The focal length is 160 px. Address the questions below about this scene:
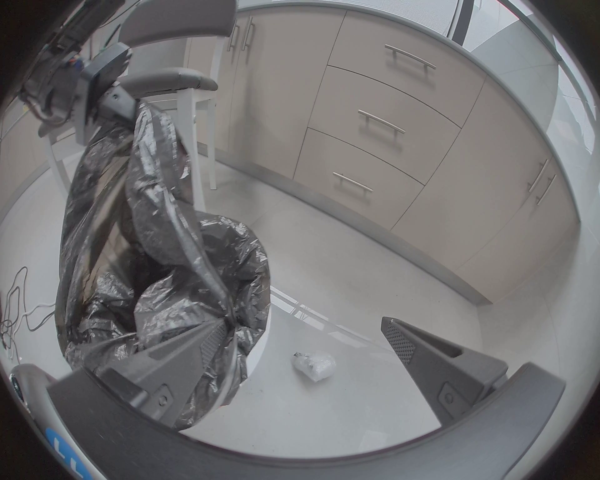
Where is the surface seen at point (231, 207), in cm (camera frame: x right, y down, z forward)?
(-27.8, -13.5, 62.0)

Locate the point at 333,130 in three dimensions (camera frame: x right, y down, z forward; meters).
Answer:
(0.113, -0.367, 0.474)

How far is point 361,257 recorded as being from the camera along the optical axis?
2.032ft

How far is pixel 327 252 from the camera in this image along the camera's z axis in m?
0.592

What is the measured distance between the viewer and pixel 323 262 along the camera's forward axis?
0.554 meters

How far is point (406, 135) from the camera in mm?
382

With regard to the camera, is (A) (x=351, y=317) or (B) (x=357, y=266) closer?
(A) (x=351, y=317)

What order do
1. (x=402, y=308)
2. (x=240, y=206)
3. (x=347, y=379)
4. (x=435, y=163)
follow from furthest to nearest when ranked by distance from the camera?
(x=240, y=206) > (x=402, y=308) > (x=435, y=163) > (x=347, y=379)

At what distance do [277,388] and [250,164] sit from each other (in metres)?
0.891

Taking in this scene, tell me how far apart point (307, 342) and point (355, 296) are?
0.217 meters

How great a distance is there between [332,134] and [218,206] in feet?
1.655

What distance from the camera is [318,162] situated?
22.33 inches

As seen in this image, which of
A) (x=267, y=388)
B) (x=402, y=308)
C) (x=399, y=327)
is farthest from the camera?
(x=402, y=308)

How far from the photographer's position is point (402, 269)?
64.1cm

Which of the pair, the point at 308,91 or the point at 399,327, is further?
the point at 308,91

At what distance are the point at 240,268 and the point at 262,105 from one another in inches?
25.37

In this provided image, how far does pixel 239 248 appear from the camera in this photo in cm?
18.2

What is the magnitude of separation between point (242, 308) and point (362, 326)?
0.407 meters

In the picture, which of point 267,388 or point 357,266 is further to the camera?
point 357,266

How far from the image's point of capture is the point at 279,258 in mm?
516

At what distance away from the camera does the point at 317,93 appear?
1.359 feet

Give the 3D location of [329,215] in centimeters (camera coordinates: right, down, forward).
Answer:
(14.1, -11.9, 75.3)

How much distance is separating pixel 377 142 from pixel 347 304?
0.517 metres
